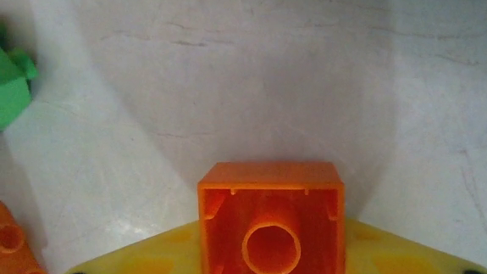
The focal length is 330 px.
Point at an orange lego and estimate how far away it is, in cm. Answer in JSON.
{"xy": [272, 216], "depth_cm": 7.7}
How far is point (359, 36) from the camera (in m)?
0.09
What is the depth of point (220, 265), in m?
0.08
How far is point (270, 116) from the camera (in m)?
0.09
